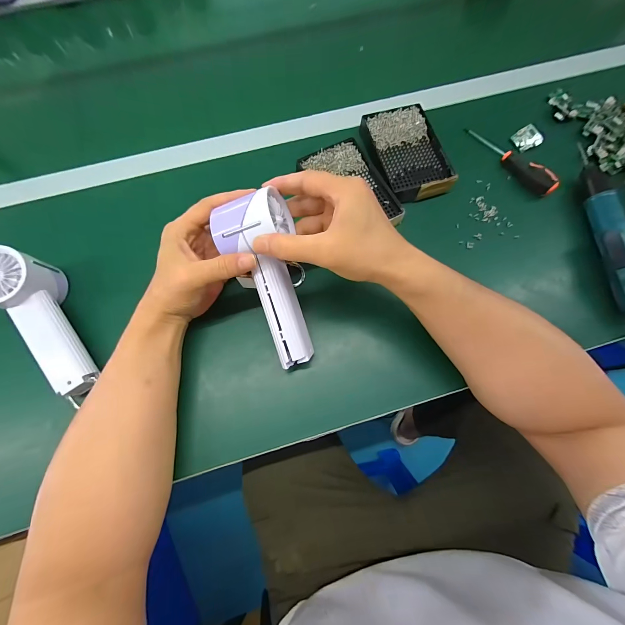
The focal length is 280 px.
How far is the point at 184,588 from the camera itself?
87.5 centimetres

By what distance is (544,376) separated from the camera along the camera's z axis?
24.4cm

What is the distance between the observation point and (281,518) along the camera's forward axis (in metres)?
0.41

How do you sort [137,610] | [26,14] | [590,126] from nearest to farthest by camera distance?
[137,610]
[590,126]
[26,14]

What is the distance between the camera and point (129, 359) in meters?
0.26

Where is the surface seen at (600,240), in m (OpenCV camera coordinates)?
(0.361, -0.091, 0.357)

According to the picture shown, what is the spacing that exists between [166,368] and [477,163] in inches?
19.04

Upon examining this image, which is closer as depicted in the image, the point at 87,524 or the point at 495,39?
the point at 87,524

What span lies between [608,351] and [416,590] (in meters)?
0.38

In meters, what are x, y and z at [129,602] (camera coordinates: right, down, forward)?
(-0.148, 0.234, 0.229)

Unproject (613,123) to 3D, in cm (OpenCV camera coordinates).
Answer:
(42.9, -27.0, 40.5)

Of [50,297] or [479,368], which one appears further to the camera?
[50,297]

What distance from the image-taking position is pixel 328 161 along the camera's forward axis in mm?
385

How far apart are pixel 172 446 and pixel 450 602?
12.36 inches

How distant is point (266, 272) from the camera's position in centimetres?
27.0

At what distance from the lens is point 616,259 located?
0.34m

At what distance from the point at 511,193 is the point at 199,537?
48.99 inches

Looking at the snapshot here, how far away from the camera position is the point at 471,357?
270 millimetres

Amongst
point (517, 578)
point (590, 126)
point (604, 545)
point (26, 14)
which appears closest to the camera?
point (604, 545)

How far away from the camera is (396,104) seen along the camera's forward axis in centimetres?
40.9

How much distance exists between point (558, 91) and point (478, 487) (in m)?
0.61

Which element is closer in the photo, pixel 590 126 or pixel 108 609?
pixel 108 609

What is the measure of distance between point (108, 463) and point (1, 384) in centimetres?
22.7
